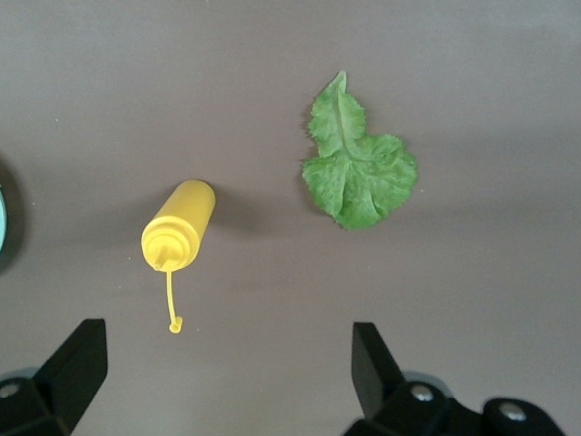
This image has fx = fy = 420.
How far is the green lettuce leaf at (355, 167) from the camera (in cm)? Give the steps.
Actual span ≈ 14.3 cm
Edge pixels: (311, 116), (392, 210)
Apparent span = √((392 − 311)² + (210 − 116)²) = 124 px
Distance = focal length × actual span / apparent span = 420 × 14.3 / 124 = 48.4 cm
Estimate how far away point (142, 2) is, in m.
0.428
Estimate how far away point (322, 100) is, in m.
0.447
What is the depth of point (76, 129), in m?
0.461
